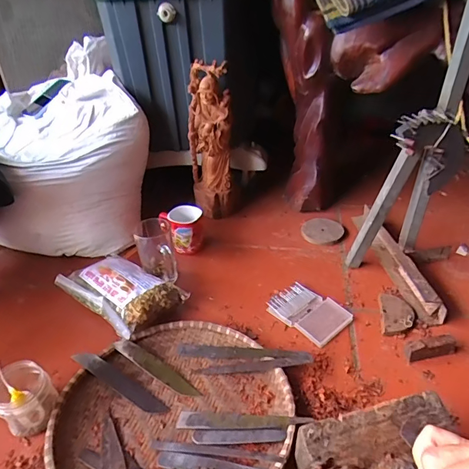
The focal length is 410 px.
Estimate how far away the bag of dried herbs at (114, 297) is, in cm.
78.9
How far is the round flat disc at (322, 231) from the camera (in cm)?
98.3
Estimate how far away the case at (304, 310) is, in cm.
76.4
